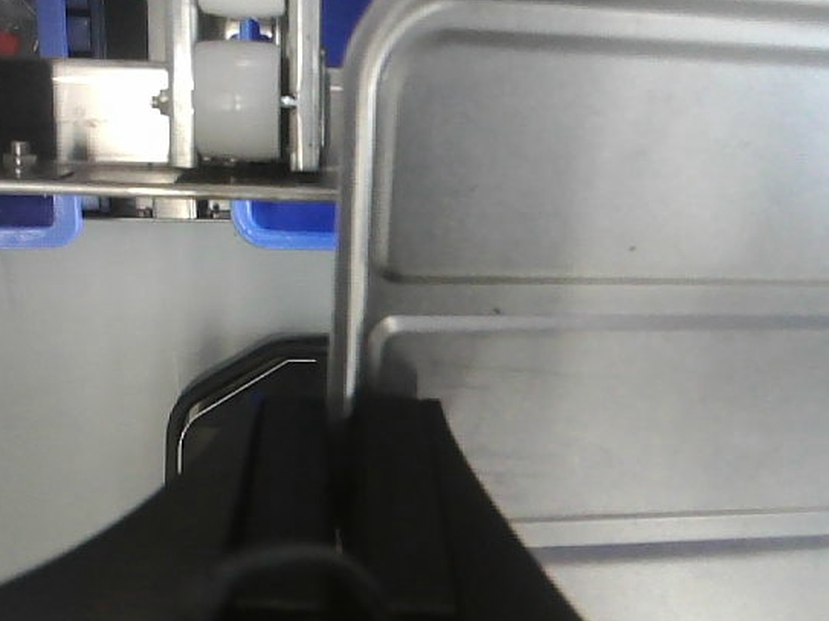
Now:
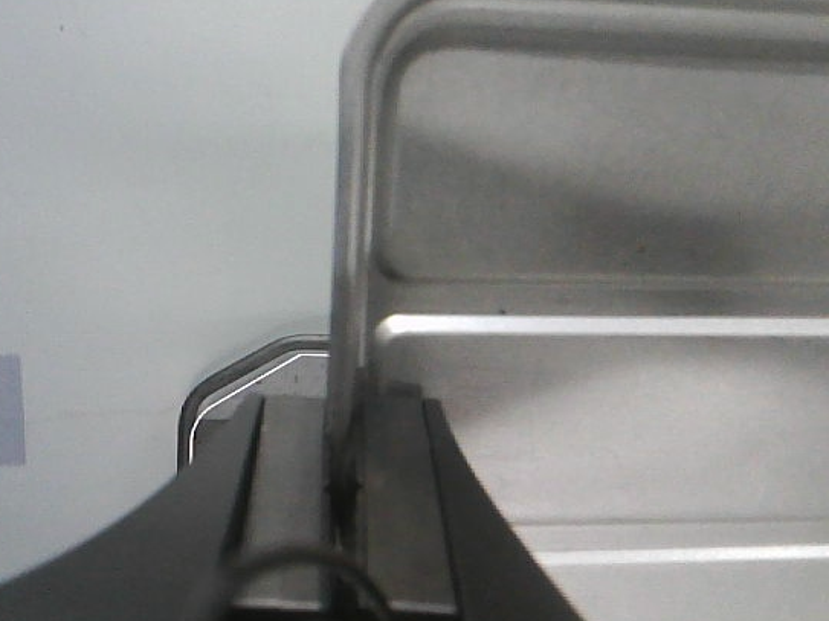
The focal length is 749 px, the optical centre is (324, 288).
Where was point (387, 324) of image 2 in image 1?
[384, 324]
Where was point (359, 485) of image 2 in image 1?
on the gripper
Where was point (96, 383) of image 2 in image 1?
[78, 391]
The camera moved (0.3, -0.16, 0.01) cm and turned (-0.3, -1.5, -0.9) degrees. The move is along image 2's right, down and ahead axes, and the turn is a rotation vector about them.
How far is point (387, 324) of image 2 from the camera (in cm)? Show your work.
In image 1: (384, 324)
Lens distortion: small
With the camera's turn undone = (384, 324) rotated by (0.3, 1.5, 0.9) degrees = (403, 321)
Disparity in x = 403 − 387 = 16 px
Pixels from centre = 403 − 324 = 79 px
Depth = (focal length × move right − pixels from centre × move ahead) / disparity = (749 × 0.3 − 79 × 0.01) / 16 = (224.7 − 0.79) / 16 = 223.91 / 16 = 14.0 cm
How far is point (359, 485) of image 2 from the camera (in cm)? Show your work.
In image 1: it moves with the camera, so can't triangulate
Depth ≈ 9.5 cm
